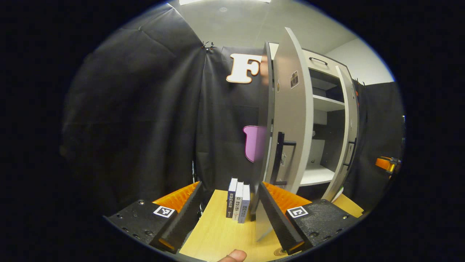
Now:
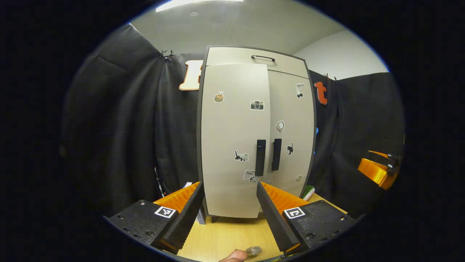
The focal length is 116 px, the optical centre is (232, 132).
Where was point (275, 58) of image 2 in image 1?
[327, 62]
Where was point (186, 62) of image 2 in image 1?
[231, 55]
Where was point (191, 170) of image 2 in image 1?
[230, 167]
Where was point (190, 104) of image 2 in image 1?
[236, 97]
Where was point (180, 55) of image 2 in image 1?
[223, 48]
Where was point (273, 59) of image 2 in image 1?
[326, 63]
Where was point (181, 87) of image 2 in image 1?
[228, 79]
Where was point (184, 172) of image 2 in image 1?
[223, 168]
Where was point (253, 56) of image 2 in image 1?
[310, 58]
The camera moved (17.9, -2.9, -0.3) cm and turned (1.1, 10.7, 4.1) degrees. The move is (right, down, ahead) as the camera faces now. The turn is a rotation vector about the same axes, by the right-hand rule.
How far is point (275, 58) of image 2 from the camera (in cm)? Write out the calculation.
In image 1: (327, 62)
Lens distortion: too large to triangulate
Depth ≈ 42.4 cm
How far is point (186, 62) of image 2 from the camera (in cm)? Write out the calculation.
In image 1: (231, 55)
Lens distortion: too large to triangulate
Depth ≈ 72.2 cm
